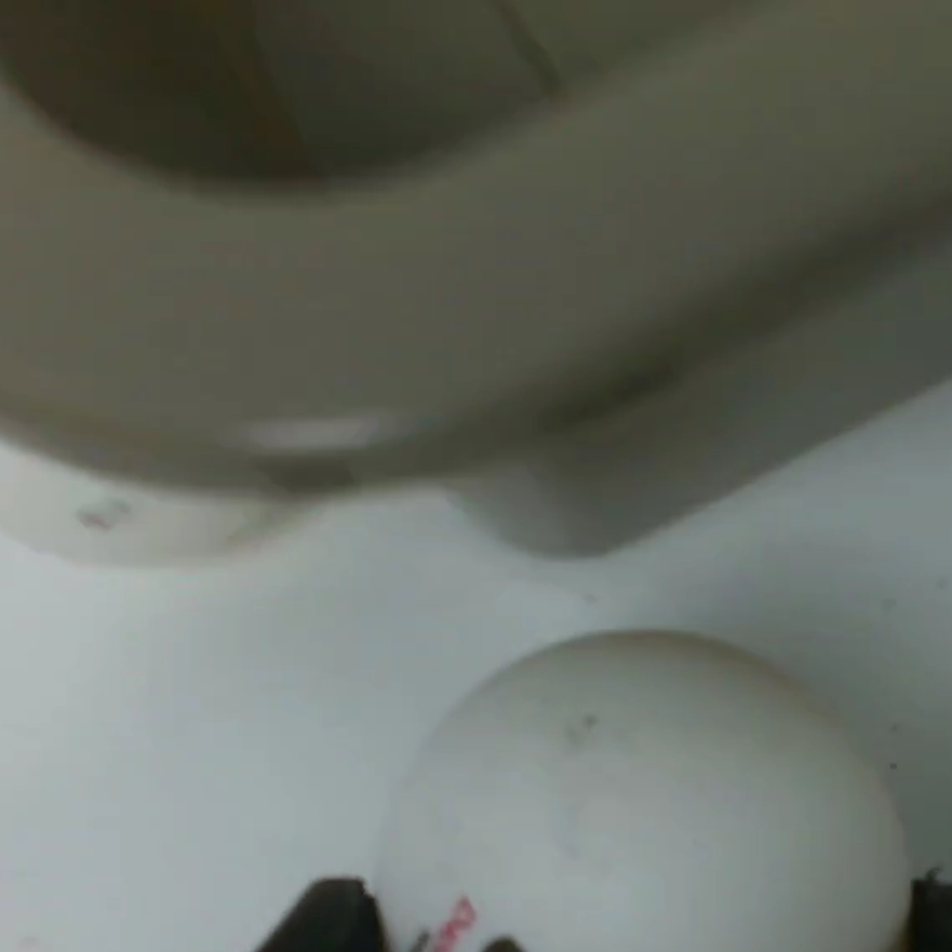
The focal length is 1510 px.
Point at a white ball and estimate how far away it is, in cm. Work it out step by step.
Location: (643, 884)
Endpoints: (391, 950), (905, 852)
Span in pixels = sqrt((905 - 391)^2 + (950 - 852)^2) = 523 px
Actual span: about 3.6 cm
Distance = focal length * actual span / span in pixels = 1510 * 3.6 / 523 = 10.4 cm
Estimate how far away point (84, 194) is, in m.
0.072
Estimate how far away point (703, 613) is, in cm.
16.3
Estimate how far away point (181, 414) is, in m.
0.069
